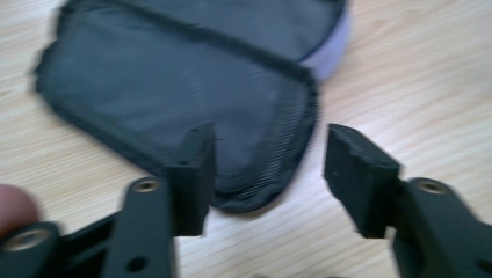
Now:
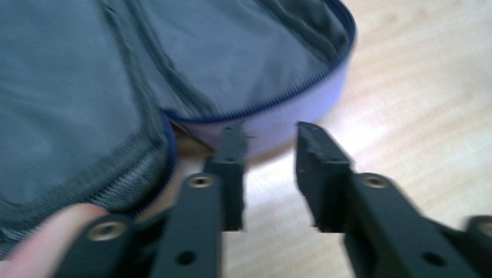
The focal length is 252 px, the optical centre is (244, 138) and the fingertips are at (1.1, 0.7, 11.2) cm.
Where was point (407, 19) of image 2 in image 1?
[397, 22]
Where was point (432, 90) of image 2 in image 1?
[424, 89]
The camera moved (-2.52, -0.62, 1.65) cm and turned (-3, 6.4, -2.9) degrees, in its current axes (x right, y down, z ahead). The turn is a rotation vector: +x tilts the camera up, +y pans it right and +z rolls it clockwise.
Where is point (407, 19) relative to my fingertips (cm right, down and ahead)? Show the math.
Match in image 1: (397, 22)
Lens distortion: small
Without the rotation = (397, 22) rotated by (3, -6.4, 2.9) degrees = (370, 20)
Shift in x = 370 - 407 = -37 px
Pixels from centre = 370 - 244 = 126 px
Depth = (focal length * move right - pixels from centre * move ahead) / shift = (252 * (-2.52) - 126 * 1.65) / (-37) = (-635.04 - 207.9) / (-37) = -842.94 / (-37) = 22.8 cm
Right of the camera ~ 14.9 cm
Down from the camera ~ -11.0 cm
From the fingertips = (right, down, depth) - fingertips = (14.9, -11.0, 22.8) - (1.1, 0.7, 11.2) = (13.8, -11.7, 11.6) cm
Between the fingers? no
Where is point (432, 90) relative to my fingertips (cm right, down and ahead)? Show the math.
Match in image 1: (424, 89)
Lens distortion: small
Without the rotation = (424, 89) rotated by (3, -6.4, 2.9) degrees = (388, 87)
Shift in x = 388 - 432 = -44 px
Pixels from centre = 388 - 244 = 144 px
Depth = (focal length * move right - pixels from centre * move ahead) / shift = (252 * (-2.52) - 144 * 1.65) / (-44) = (-635.04 - 237.6) / (-44) = -872.64 / (-44) = 19.8 cm
Right of the camera = (x - centre x) * depth / focal length = (432 - 244) * 19.8 / 252 = 14.8 cm
Down from the camera = (y - centre y) * depth / focal length = (90 - 138) * 19.8 / 252 = -3.8 cm
From the fingertips = (right, down, depth) - fingertips = (14.8, -3.8, 19.8) - (1.1, 0.7, 11.2) = (13.7, -4.5, 8.6) cm
Between the fingers? no
